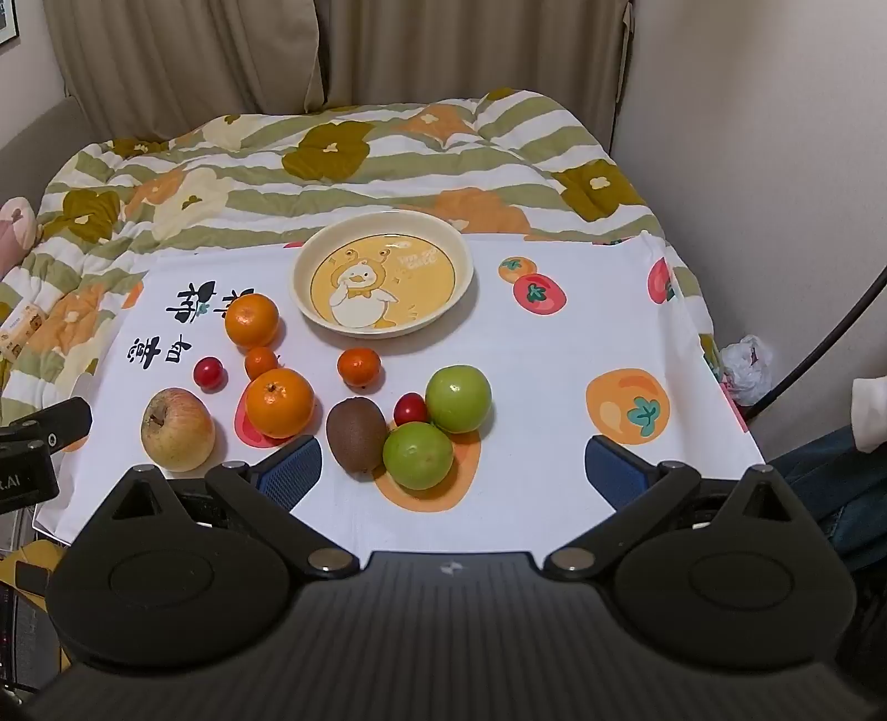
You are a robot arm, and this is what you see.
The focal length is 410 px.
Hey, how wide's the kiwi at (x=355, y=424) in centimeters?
About 5.1 cm.
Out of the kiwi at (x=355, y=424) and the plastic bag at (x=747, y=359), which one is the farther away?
The plastic bag.
